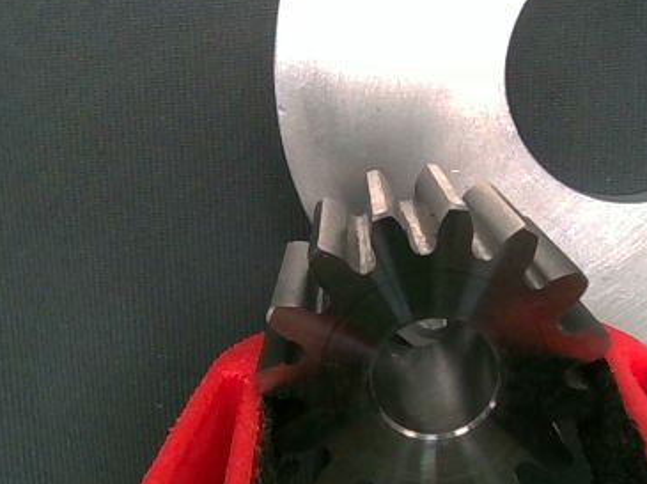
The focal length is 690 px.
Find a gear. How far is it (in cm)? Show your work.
Pixel: (412, 394)
Edge pixels: (273, 296), (581, 409)
Size in the image = √((581 − 273)² + (409 − 296)²) = 328 px
Real size ≈ 4.0 cm
Distance = focal length × real size ÷ size in the image = 690 × 4.0 ÷ 328 = 8.4 cm
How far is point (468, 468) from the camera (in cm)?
8.5
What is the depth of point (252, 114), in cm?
13.2
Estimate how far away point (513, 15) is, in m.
0.128
